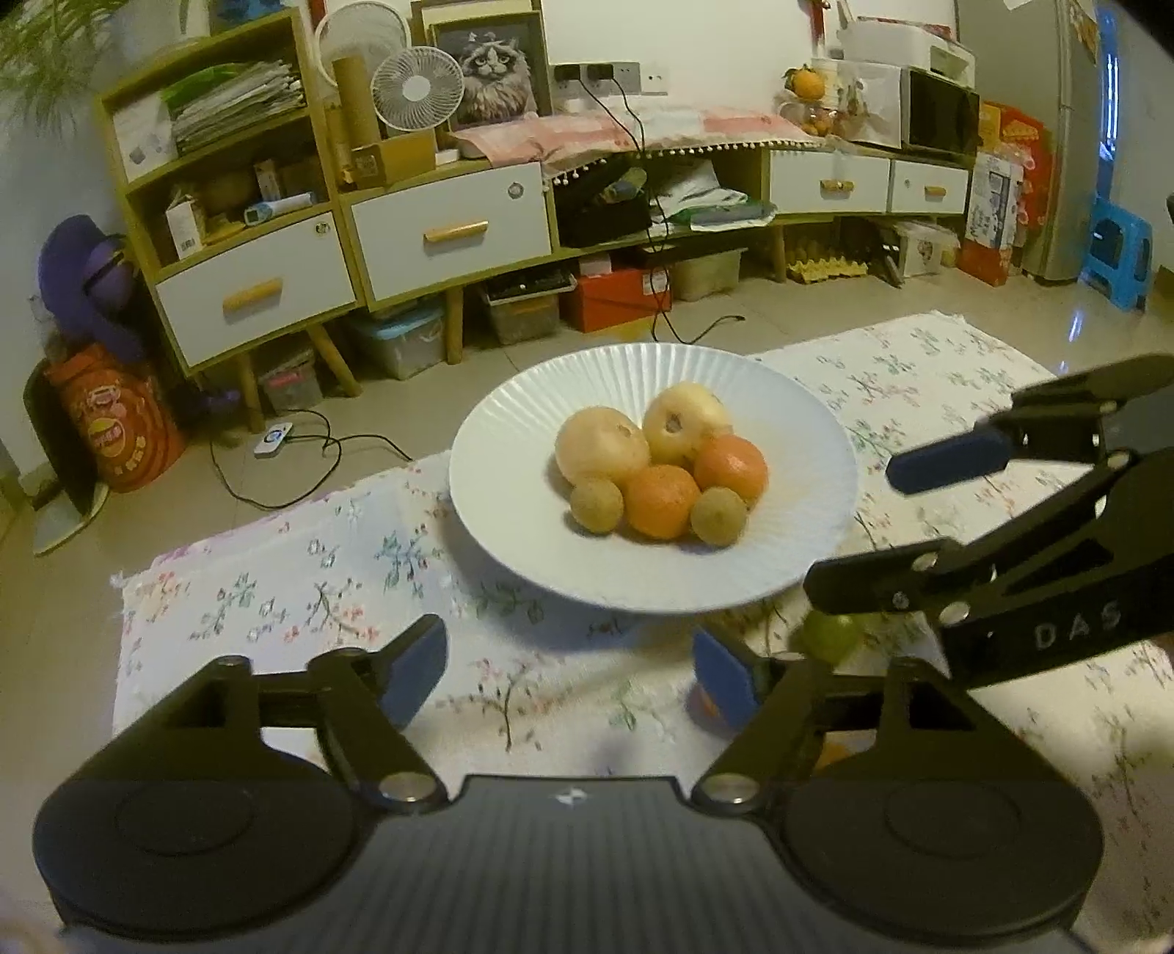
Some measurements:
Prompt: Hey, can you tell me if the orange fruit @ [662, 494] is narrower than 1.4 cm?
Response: nope

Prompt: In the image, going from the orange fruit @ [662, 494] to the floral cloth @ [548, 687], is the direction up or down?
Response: down

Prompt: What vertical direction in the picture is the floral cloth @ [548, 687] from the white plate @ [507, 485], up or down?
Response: down

